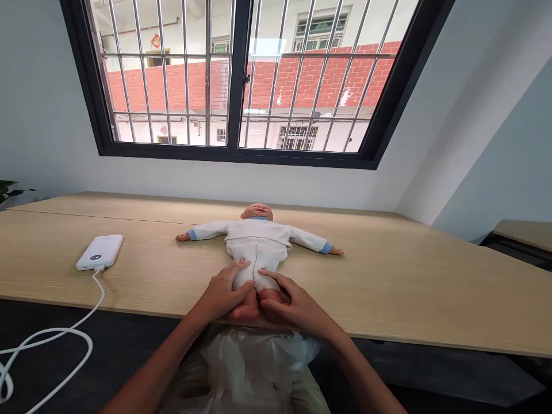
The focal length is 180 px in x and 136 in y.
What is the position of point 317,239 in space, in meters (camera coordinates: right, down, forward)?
(0.113, 0.126, 0.574)

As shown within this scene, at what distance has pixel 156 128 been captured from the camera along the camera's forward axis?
182.27 inches

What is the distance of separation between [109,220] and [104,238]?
36.6cm

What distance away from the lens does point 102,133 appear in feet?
2.414

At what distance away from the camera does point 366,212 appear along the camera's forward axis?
1162mm

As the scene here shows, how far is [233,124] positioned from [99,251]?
0.858 m

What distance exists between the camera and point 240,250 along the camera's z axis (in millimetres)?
432

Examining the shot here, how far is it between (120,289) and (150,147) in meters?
0.845

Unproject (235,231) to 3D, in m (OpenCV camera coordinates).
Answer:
(-0.118, 0.096, 0.523)

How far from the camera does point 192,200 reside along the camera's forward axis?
114.9 cm

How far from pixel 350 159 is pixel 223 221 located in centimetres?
83.6

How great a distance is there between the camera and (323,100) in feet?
12.498

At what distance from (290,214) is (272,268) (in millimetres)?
707

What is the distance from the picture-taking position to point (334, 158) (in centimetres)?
111.4

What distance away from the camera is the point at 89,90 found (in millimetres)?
648

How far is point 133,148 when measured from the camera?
0.783 meters

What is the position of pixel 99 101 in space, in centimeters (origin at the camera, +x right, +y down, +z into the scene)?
(-82.5, -66.4, 68.3)
